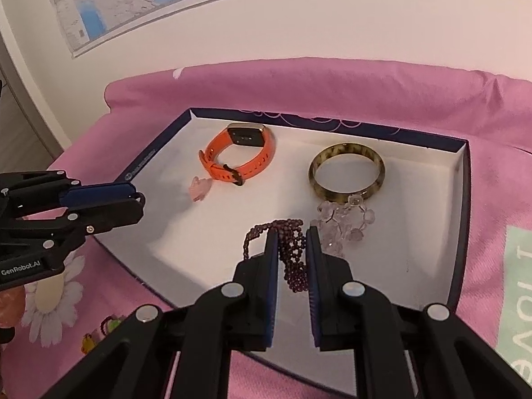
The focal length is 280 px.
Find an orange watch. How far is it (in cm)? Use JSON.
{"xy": [239, 133], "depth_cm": 27.0}
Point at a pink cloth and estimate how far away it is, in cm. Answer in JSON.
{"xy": [507, 119], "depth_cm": 22.0}
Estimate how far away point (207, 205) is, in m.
0.233
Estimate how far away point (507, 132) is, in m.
0.226
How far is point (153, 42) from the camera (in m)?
0.399
